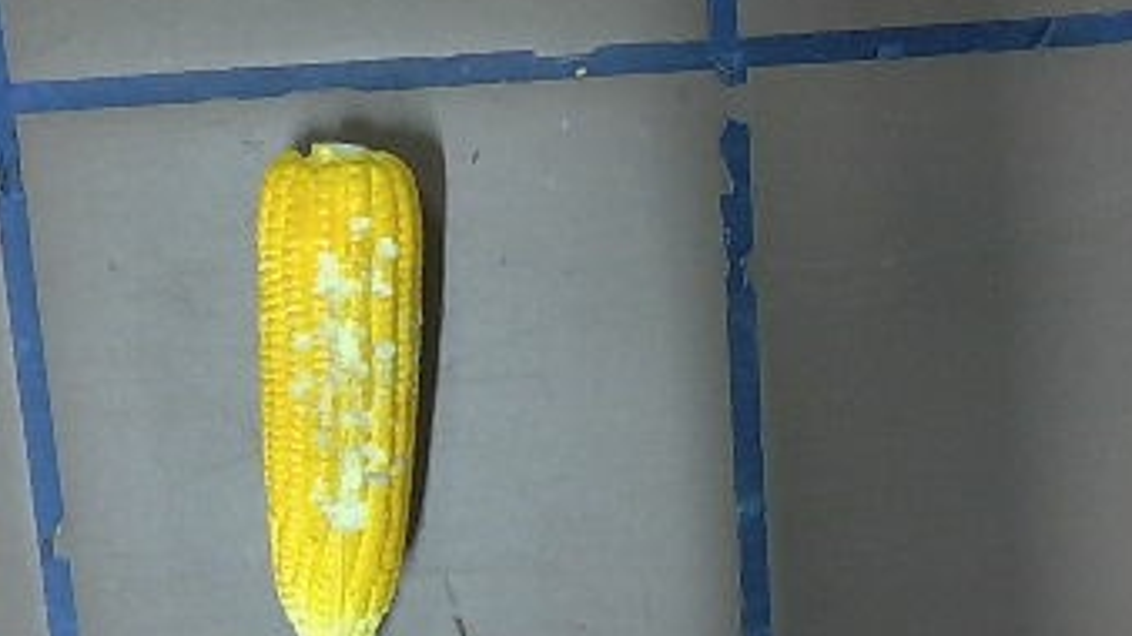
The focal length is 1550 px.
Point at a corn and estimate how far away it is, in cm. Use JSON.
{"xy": [336, 209], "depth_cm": 46.8}
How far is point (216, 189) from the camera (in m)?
0.51
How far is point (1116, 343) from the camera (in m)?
0.52
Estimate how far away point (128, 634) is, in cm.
54.1
